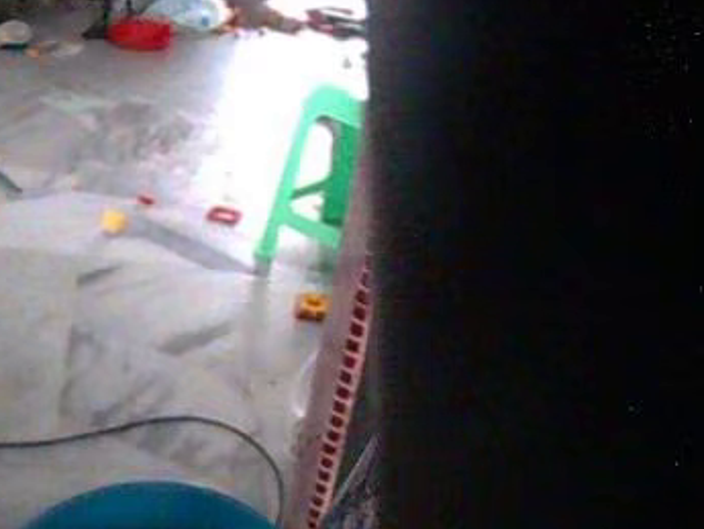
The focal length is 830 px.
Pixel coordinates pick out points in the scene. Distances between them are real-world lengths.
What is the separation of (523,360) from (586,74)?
0.72 inches

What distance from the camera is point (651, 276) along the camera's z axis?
1.96 inches

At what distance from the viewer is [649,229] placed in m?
0.049

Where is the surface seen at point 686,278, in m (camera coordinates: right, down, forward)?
(0.021, 0.001, 0.050)

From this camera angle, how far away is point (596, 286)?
51mm

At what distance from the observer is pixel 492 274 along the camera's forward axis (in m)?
0.051

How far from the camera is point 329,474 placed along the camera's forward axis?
0.818 metres

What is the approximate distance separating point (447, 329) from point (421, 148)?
0.038ft

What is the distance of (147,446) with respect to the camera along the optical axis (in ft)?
3.978

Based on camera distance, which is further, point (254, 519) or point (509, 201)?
point (254, 519)

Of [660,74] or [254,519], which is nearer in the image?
[660,74]

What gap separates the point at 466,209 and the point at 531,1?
1.3 cm

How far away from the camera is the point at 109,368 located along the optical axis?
1.352 metres

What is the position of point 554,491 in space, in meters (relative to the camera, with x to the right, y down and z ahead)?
(0.014, 0.015, 0.055)

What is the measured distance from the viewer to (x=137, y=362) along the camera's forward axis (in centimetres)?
137.1

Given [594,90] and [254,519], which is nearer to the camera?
[594,90]

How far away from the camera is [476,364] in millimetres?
53

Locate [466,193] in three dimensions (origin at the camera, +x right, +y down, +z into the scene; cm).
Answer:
(0.7, -0.4, 5.0)
